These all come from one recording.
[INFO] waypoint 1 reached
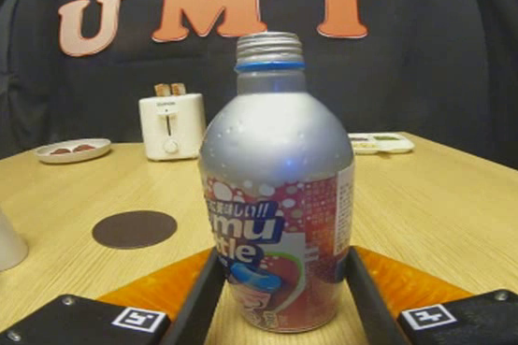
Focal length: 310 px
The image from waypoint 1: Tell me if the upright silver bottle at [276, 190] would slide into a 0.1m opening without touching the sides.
yes
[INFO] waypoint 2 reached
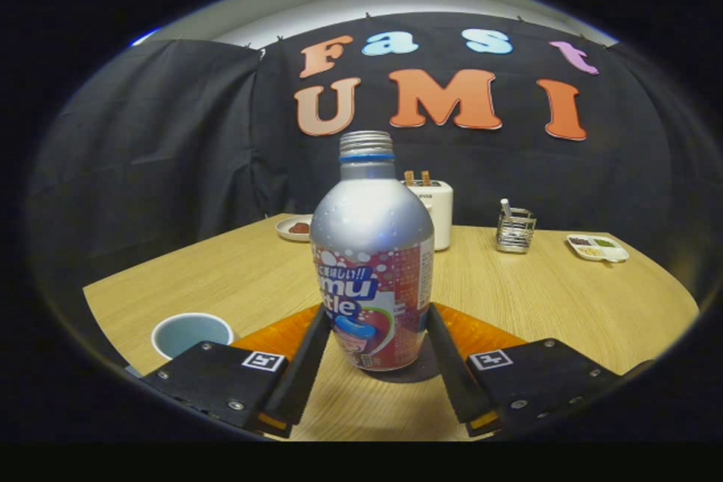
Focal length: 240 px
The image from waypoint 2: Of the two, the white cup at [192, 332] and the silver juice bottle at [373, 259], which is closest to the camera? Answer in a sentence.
Between the silver juice bottle at [373, 259] and the white cup at [192, 332], the nearer to the camera turns out to be the silver juice bottle.
